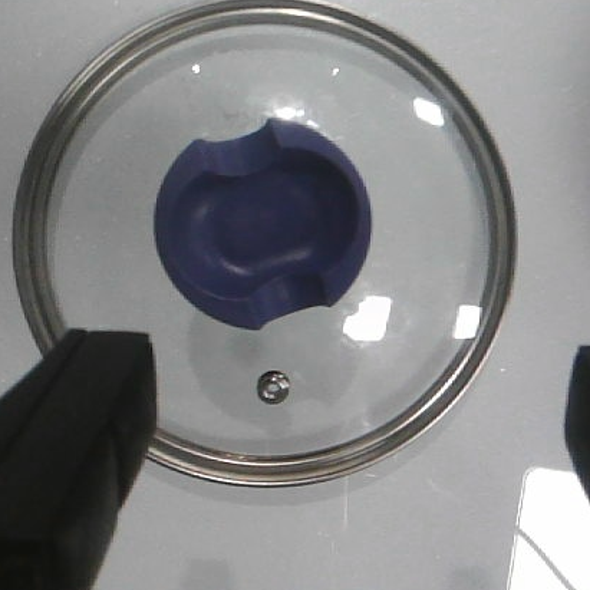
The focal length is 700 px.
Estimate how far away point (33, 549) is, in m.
0.068
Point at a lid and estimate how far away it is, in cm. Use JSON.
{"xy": [263, 187], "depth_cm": 20.9}
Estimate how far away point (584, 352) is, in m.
0.105
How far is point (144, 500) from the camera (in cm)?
24.6
